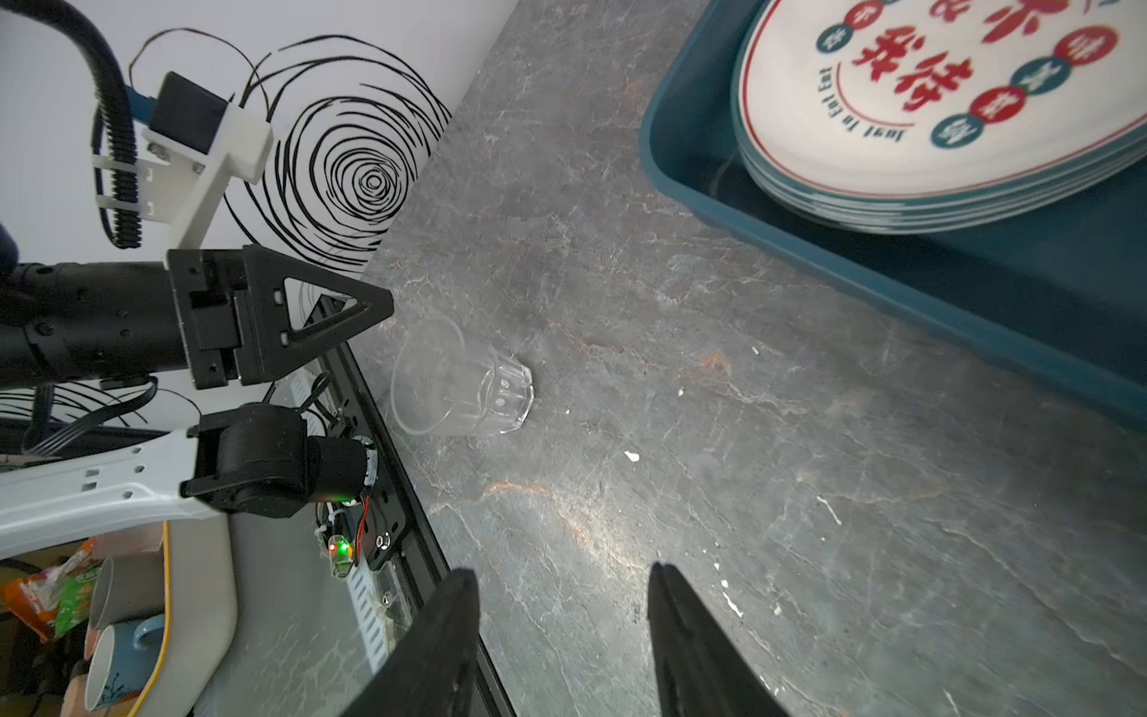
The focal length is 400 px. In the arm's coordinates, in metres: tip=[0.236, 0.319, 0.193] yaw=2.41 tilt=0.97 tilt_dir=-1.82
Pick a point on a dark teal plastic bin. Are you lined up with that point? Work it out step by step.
Dark teal plastic bin: at (1029, 287)
Where the gripper would land, going straight down: (727, 540)
Offset right in the picture ≈ 0.152 m
Offset up in the picture ≈ 0.107 m
Picture right, in the arm's axes = (cos(yaw), sin(yaw)) = (cos(2.41), sin(2.41)) = (-0.744, 0.668)
Picture up, in the arm's axes = (-sin(yaw), cos(yaw)) = (-0.668, -0.744)
Move = offset right × picture right + offset up × picture up = 0.152 × (-0.744, 0.668) + 0.107 × (-0.668, -0.744) = (-0.185, 0.022) m
Target = tip + move = (0.236, 0.319) + (-0.185, 0.022) = (0.051, 0.341) m
Distance to move = √((-0.185)² + 0.022²) = 0.186 m
Lined up (within 0.02 m)? 0.186 ≥ 0.02, so no
